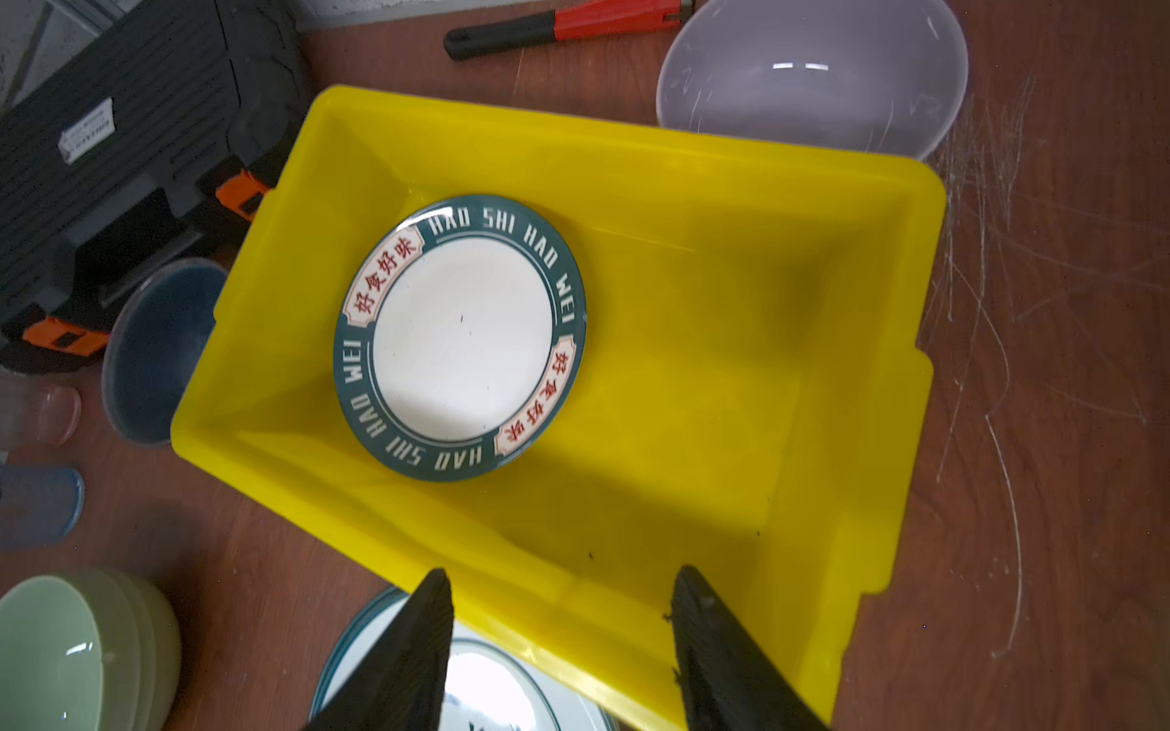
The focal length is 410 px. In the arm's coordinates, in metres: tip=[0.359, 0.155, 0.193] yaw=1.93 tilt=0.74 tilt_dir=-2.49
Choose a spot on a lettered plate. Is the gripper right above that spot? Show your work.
Lettered plate: at (460, 323)
Going straight down, the gripper lands at: (629, 508)
Error right in the picture ≈ -0.124 m
Error up in the picture ≈ 0.126 m
Picture right, in the arm's axes = (cos(yaw), sin(yaw)) = (cos(1.93), sin(1.93)) = (-0.352, 0.936)
Picture up, in the arm's axes = (-sin(yaw), cos(yaw)) = (-0.936, -0.352)
Move = error right × picture right + error up × picture up = -0.124 × (-0.352, 0.936) + 0.126 × (-0.936, -0.352) = (-0.074, -0.160) m
Target = tip + move = (0.359, 0.155) + (-0.074, -0.160) = (0.285, -0.005) m
Distance to move = √((-0.074)² + (-0.160)²) = 0.176 m
Lined up (within 0.02 m)? 0.176 ≥ 0.02, so no
